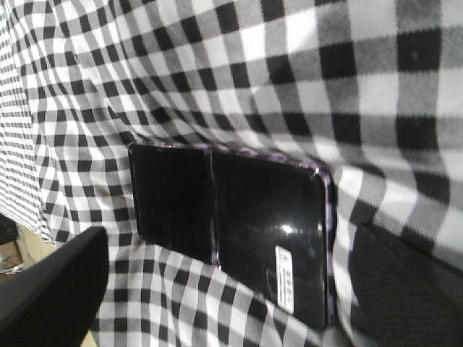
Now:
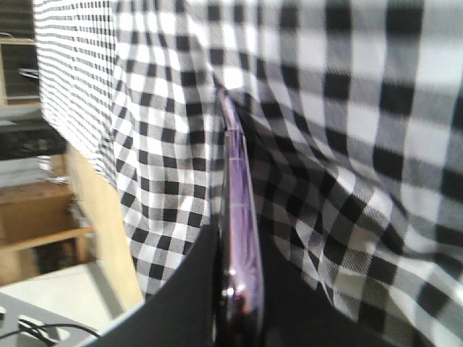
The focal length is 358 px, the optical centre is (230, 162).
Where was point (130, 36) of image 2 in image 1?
[37, 92]
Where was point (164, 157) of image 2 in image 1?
[84, 187]
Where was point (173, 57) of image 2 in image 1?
[74, 101]
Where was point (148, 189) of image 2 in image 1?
[78, 220]
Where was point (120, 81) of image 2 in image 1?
[38, 135]
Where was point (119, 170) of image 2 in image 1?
[50, 213]
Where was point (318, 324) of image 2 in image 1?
on the gripper
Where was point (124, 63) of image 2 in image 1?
[36, 116]
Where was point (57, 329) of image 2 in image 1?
out of view
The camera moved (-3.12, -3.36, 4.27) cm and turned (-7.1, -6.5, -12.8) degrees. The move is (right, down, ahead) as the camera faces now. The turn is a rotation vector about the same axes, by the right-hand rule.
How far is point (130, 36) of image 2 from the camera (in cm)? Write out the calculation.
Match in image 1: (37, 92)
Lens distortion: small
Corrected for the turn = (37, 92) rotated by (7.1, 6.5, 12.8) degrees = (105, 13)
Shift in x = 105 - 130 = -25 px
Pixels from centre = 105 - 230 = -125 px
Depth = (focal length * move right - pixels from centre * move ahead) / shift = (358 * (-3.12) - (-125) * 4.27) / (-25) = (-1116.96 - (-533.75)) / (-25) = -583.21 / (-25) = 23.3 cm
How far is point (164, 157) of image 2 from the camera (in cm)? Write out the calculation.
Match in image 1: (84, 187)
Lens distortion: small
Corrected for the turn = (84, 187) rotated by (7.1, 6.5, 12.8) degrees = (132, 115)
Shift in y = 115 - 157 = -42 px
Pixels from centre = 115 - 162 = -47 px
Depth = (focal length * move down - pixels from centre * move ahead) / shift = (358 * (-3.36) - (-47) * 4.27) / (-42) = (-1202.88 - (-200.69)) / (-42) = -1002.19 / (-42) = 23.9 cm
